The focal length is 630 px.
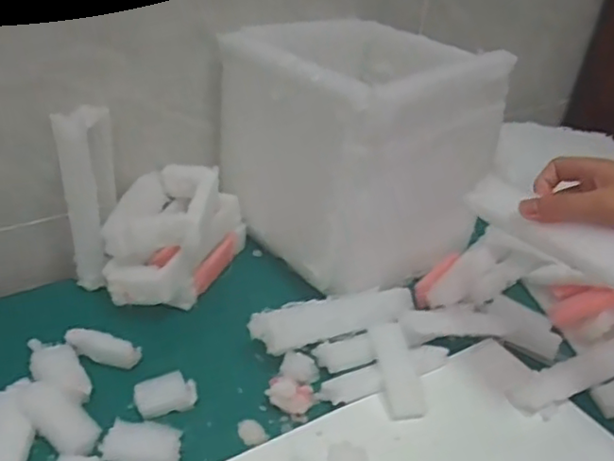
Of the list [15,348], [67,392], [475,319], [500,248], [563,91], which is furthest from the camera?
[563,91]

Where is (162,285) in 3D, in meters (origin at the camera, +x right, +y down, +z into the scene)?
(-0.130, 0.049, 0.569)

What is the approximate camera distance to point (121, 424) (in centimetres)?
46.0

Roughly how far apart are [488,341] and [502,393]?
0.075 m

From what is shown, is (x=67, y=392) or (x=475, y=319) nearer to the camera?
(x=67, y=392)

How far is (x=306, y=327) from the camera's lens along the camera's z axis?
55.8 centimetres

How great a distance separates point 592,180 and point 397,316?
0.680 ft

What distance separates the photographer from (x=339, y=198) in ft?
1.886

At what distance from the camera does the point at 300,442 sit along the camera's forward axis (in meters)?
0.484

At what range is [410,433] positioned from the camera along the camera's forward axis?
50.0cm

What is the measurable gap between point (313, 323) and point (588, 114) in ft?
2.488

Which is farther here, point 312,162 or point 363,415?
point 312,162

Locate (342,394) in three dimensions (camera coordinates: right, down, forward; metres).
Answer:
(0.029, 0.136, 0.526)

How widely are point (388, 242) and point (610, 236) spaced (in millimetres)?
202

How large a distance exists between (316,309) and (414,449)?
14.6 centimetres

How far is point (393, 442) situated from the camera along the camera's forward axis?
49.1cm

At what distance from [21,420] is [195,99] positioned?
35.6 cm

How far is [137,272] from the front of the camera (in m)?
0.567

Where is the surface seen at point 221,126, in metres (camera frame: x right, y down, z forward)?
(-0.092, -0.112, 0.683)

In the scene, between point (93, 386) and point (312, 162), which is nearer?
point (93, 386)

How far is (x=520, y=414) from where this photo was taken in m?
0.529

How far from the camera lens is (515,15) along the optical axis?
0.894m

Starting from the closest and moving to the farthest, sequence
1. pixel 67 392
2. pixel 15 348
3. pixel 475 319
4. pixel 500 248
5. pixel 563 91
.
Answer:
1. pixel 67 392
2. pixel 15 348
3. pixel 475 319
4. pixel 500 248
5. pixel 563 91
